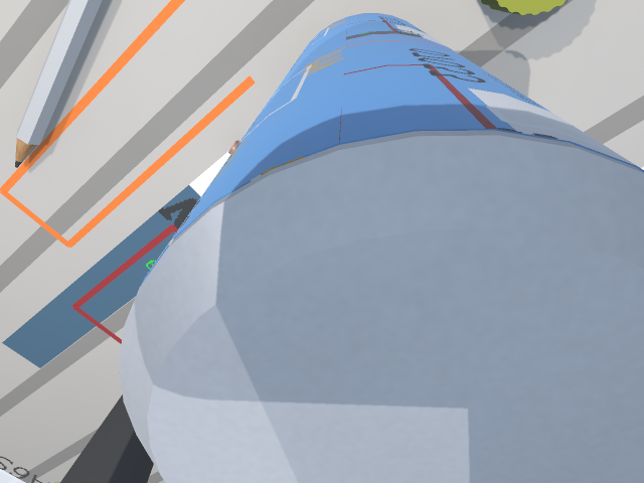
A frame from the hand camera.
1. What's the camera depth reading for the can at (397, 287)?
2.6 centimeters
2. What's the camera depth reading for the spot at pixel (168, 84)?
15.1 centimeters
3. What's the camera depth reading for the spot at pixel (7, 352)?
22.6 centimeters
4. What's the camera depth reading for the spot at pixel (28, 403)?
24.6 centimeters
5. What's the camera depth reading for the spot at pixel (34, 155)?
16.8 centimeters
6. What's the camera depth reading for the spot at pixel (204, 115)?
15.6 centimeters
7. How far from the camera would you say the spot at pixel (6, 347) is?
22.4 centimeters
